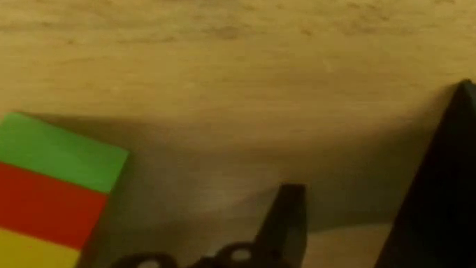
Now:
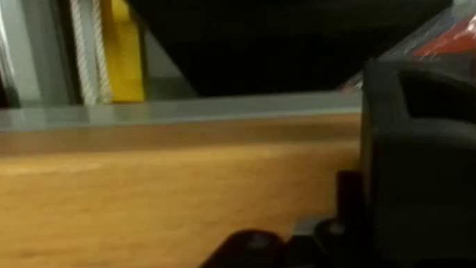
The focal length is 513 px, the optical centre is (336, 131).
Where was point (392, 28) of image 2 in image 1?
out of view
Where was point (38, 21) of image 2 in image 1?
out of view
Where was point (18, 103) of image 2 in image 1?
out of view
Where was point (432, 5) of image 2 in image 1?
out of view
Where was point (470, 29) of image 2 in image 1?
out of view
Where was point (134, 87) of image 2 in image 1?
out of view
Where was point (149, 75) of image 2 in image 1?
out of view
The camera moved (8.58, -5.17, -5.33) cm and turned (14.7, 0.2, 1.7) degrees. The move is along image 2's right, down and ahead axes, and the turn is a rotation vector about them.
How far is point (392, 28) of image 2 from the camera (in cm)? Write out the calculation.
In image 1: out of view, so can't triangulate
Depth ≈ 28.0 cm
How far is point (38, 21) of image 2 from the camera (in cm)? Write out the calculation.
In image 1: out of view, so can't triangulate
Depth ≈ 25.5 cm
